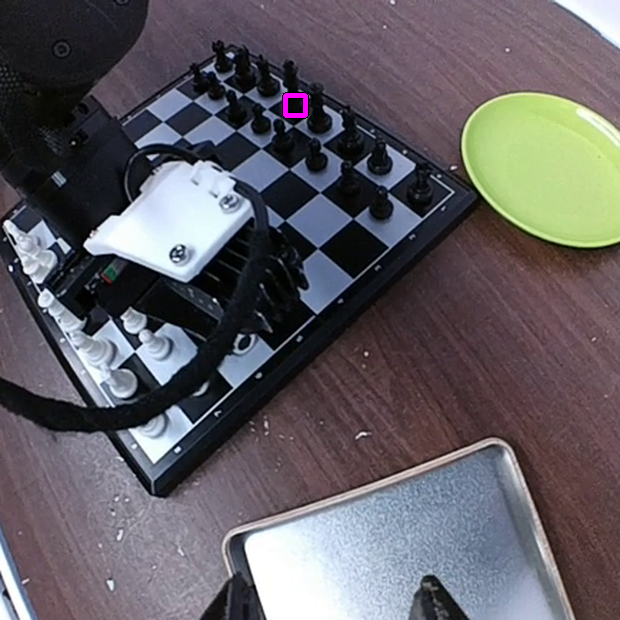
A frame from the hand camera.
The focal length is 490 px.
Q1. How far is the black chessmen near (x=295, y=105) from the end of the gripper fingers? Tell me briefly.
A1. It's 13.6 inches.

